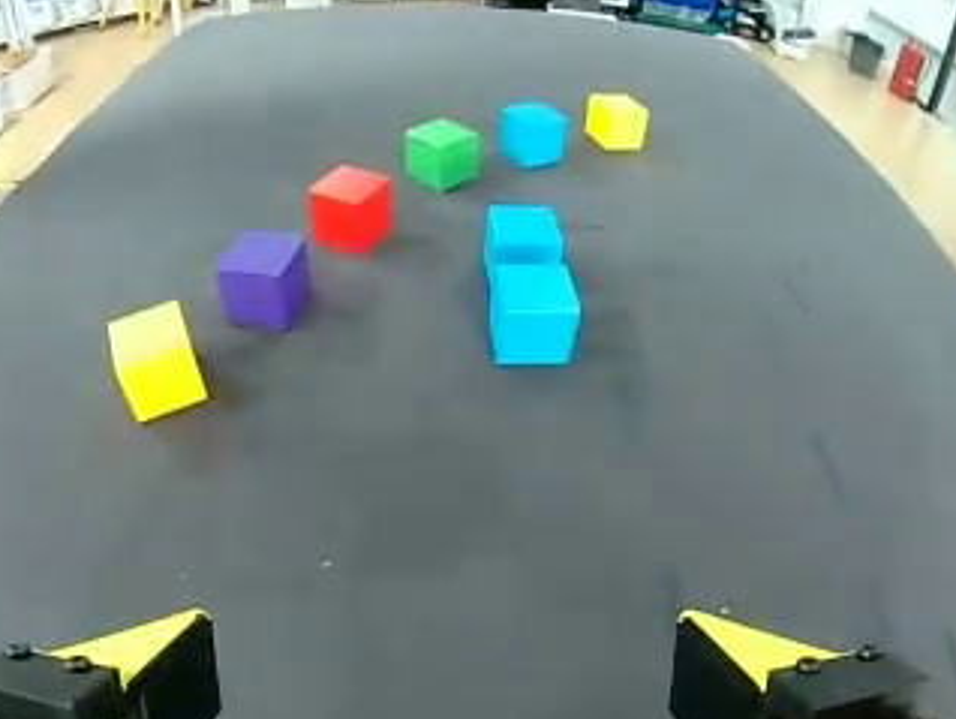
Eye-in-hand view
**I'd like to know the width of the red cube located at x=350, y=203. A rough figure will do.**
4 cm

